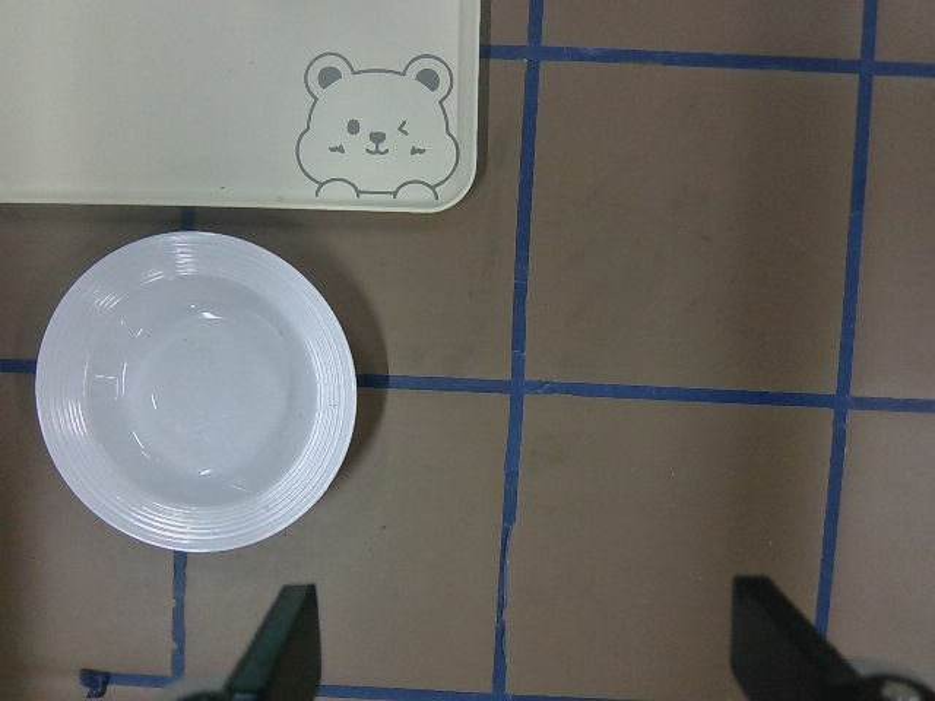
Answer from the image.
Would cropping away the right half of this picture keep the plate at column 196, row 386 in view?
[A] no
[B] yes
[B]
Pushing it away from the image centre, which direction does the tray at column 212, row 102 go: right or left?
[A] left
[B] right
[A]
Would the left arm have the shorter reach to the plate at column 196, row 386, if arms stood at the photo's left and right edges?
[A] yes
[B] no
[A]
